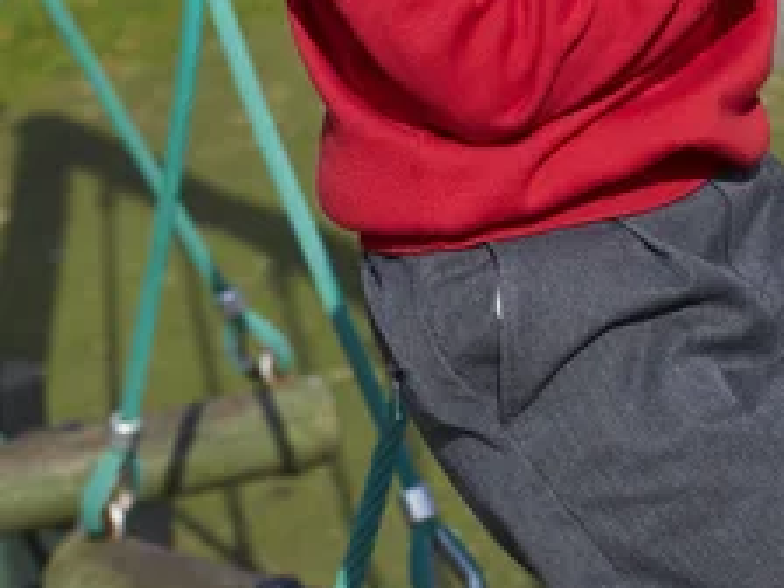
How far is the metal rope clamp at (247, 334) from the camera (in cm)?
367.0
